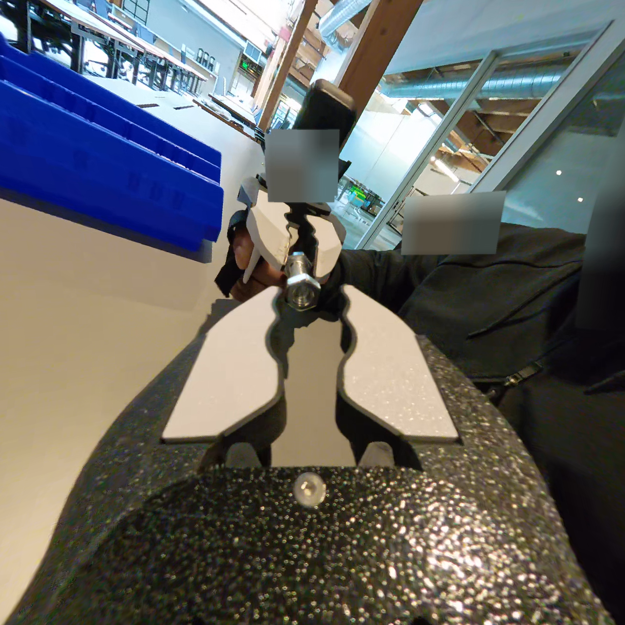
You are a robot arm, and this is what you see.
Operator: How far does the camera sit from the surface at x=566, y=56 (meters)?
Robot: Around 2.051 meters.
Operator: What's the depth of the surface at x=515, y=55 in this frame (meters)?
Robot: 2.166 meters, roughly.
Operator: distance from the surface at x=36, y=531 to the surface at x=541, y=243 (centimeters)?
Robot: That's roughly 51.9 centimeters.
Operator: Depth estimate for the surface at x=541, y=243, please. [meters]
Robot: Somewhere near 0.343 meters.
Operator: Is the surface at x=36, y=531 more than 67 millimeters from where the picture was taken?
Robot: yes
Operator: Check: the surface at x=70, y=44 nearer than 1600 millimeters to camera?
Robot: no
